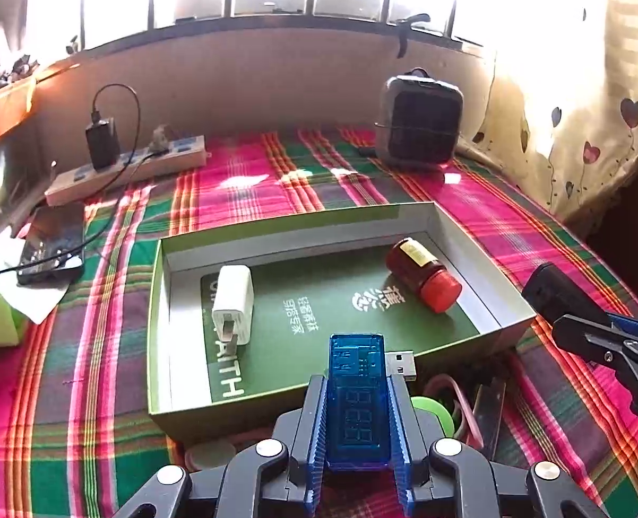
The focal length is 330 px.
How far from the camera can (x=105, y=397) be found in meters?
0.163

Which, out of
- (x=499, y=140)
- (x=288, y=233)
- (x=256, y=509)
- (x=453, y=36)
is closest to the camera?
(x=256, y=509)

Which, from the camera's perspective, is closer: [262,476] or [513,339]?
[262,476]

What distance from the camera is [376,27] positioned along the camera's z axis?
0.487 meters

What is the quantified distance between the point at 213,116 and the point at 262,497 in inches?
23.22

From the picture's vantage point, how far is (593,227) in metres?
0.722

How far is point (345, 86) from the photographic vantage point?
0.547 meters

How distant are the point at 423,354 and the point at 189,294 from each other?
17.1 centimetres

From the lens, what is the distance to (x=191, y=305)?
225 mm

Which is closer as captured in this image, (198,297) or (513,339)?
(513,339)

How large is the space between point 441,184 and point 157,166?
389 mm

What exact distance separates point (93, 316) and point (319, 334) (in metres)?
0.183

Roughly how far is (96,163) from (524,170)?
29.83 inches

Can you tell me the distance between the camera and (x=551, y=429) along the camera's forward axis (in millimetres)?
151

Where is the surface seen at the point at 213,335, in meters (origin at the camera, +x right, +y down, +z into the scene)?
(-0.071, 0.049, 0.205)

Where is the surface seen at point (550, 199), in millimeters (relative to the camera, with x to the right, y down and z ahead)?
(442, -133, 515)

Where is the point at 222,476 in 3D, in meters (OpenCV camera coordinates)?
(-0.027, 0.054, 0.068)

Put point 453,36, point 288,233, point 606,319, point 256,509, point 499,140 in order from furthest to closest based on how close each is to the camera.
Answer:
1. point 499,140
2. point 453,36
3. point 288,233
4. point 606,319
5. point 256,509

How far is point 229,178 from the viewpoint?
393mm

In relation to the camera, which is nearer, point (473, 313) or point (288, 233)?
point (473, 313)

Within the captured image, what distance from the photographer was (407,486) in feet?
0.201

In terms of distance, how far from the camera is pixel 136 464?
134 millimetres

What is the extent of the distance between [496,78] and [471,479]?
701 mm
